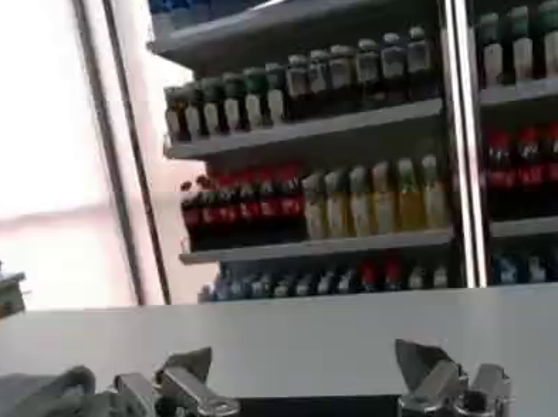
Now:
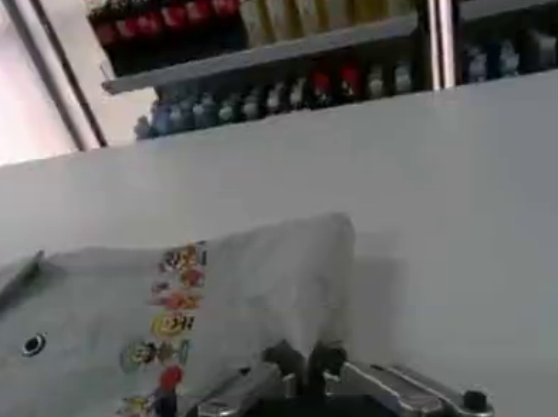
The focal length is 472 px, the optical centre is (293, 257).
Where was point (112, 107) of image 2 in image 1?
[183, 275]
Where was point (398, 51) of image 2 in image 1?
[437, 256]
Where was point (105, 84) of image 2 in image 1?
[181, 256]
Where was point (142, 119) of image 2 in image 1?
[206, 288]
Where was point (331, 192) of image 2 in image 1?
[371, 355]
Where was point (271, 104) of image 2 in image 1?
[322, 287]
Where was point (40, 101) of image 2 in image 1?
[119, 263]
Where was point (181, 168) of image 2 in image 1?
[249, 325]
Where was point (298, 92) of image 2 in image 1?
[346, 281]
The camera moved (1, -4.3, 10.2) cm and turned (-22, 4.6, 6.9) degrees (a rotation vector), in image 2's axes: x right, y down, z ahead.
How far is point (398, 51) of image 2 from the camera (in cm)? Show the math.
In image 1: (437, 256)
Lens distortion: small
With the camera's turn undone = (437, 256) rotated by (22, -4.6, -6.9) degrees = (394, 51)
Shift in x = 394 - 398 = -4 px, too small to triangulate
Depth by eye ≈ 133.5 cm
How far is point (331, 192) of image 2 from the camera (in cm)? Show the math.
In image 1: (371, 355)
Lens distortion: small
With the camera's turn undone = (371, 355) rotated by (22, -4.6, -6.9) degrees = (332, 164)
Shift in y = 164 - 192 = -28 px
Pixels from centre = 164 - 257 = -93 px
Depth = (focal length × move down - pixels from centre × move ahead) / shift = (472 × (-4.3) - (-93) × 10.2) / (-28) = (-2029.6 - (-948.6)) / (-28) = -1081 / (-28) = 38.6 cm
